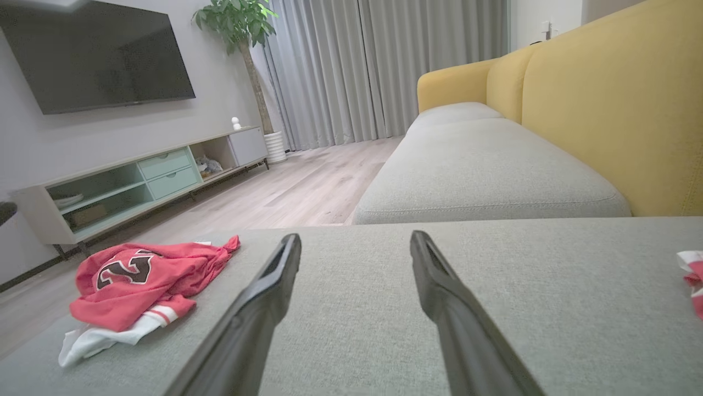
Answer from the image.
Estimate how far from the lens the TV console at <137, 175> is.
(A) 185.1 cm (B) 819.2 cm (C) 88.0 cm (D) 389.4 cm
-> A
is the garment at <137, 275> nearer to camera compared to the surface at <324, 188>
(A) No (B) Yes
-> B
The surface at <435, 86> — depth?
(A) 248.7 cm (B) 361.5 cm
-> A
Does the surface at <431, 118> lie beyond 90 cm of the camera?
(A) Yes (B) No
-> A
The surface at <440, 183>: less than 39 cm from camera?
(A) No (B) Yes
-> A
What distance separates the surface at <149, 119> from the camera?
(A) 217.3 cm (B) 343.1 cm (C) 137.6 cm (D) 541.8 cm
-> A
